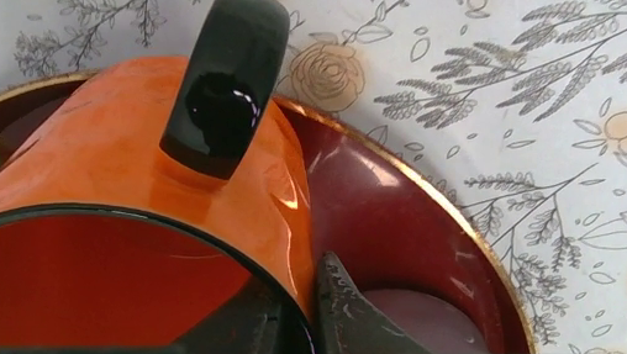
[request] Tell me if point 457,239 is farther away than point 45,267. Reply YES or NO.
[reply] YES
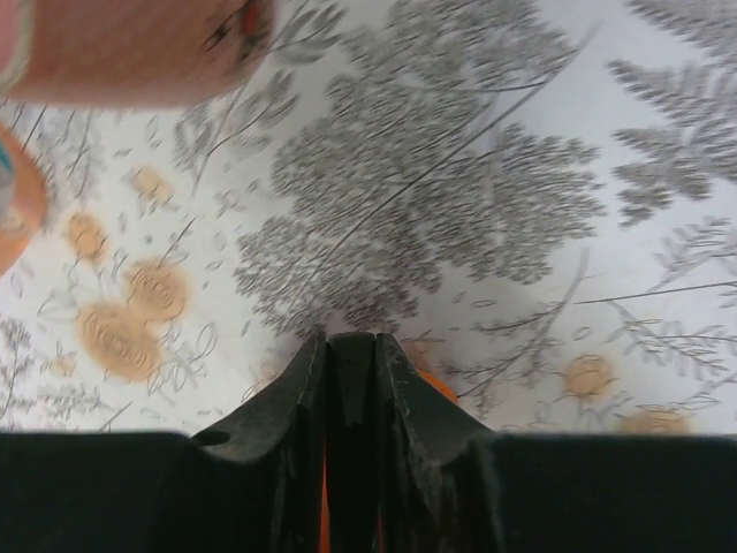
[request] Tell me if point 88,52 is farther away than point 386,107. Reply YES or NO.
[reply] NO
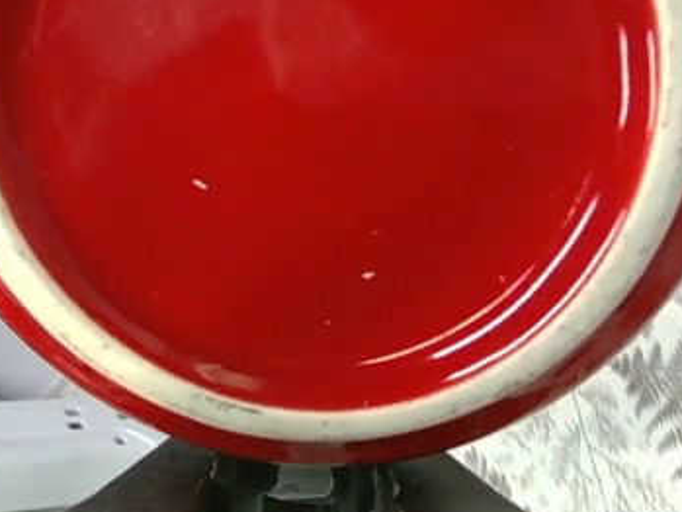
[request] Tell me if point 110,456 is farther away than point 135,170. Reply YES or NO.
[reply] YES
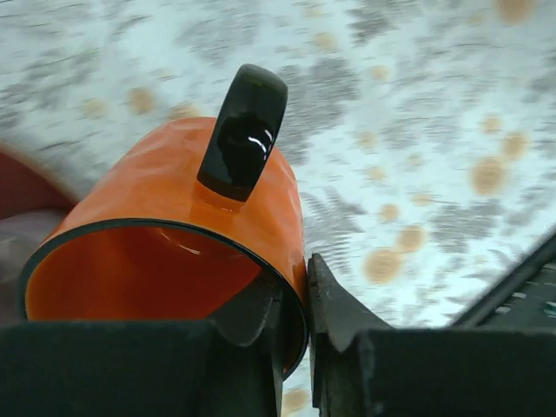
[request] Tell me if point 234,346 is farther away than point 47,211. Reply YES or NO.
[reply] NO
